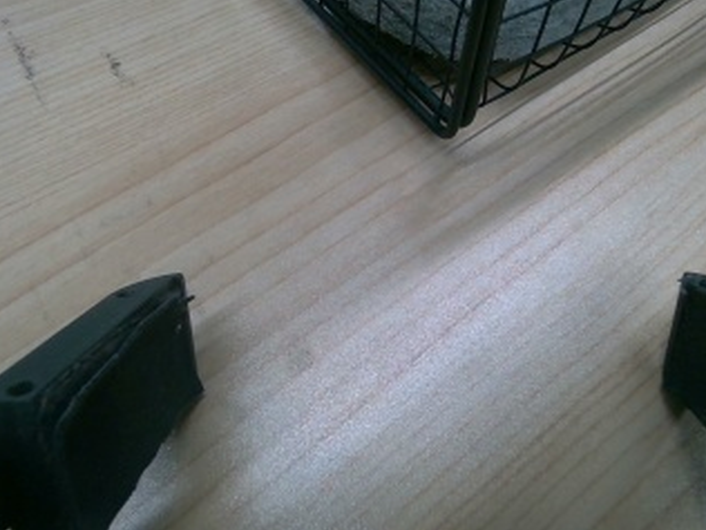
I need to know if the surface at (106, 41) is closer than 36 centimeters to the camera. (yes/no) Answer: Yes
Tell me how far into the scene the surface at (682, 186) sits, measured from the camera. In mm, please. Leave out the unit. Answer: 112
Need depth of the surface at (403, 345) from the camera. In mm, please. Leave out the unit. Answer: 99
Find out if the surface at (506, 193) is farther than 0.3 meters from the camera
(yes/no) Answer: No
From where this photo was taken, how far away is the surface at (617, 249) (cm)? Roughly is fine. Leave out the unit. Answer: 11
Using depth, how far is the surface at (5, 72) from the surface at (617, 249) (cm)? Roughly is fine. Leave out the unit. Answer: 17
